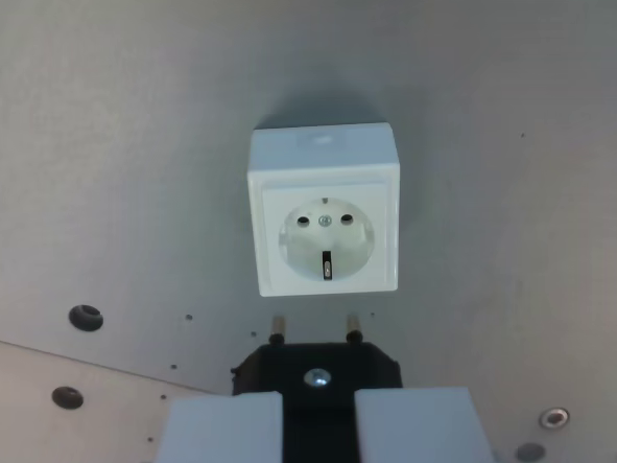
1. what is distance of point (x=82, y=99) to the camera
Around 28.2cm
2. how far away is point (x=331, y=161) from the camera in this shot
Around 25.4cm
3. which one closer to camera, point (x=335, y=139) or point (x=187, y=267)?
Point (x=335, y=139)
